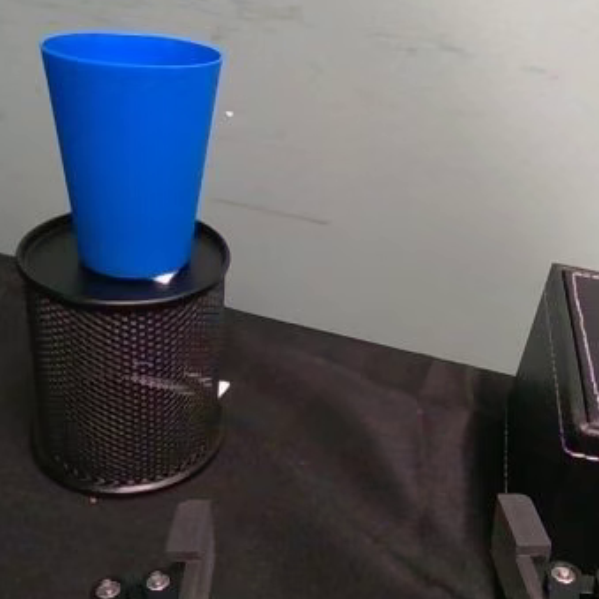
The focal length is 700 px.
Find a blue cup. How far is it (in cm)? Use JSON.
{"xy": [133, 96], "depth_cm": 22.4}
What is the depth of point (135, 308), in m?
0.249
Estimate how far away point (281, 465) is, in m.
0.321
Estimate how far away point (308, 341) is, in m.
0.411
